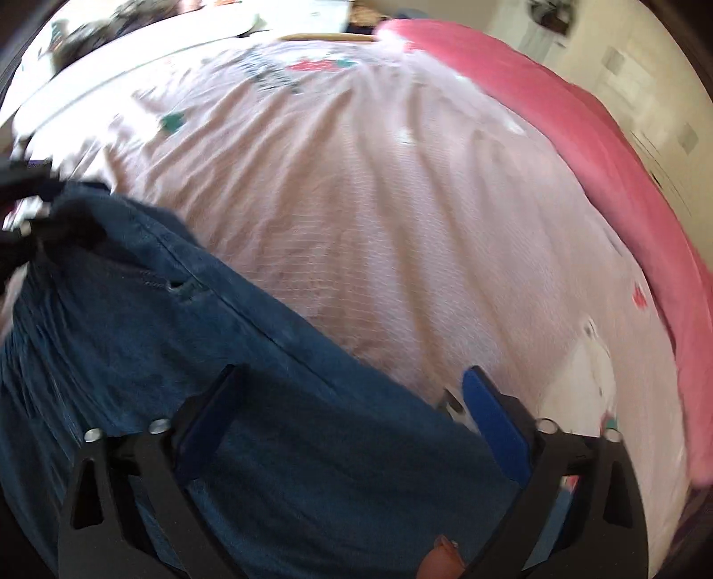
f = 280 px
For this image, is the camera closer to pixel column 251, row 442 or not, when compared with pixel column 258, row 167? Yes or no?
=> Yes.
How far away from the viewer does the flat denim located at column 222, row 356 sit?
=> Around 12.2 cm.
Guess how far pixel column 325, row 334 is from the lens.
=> Around 13.7 cm.
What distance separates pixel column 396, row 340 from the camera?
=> Around 14.0 cm.
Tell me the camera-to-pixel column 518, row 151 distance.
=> Around 26.4 cm.
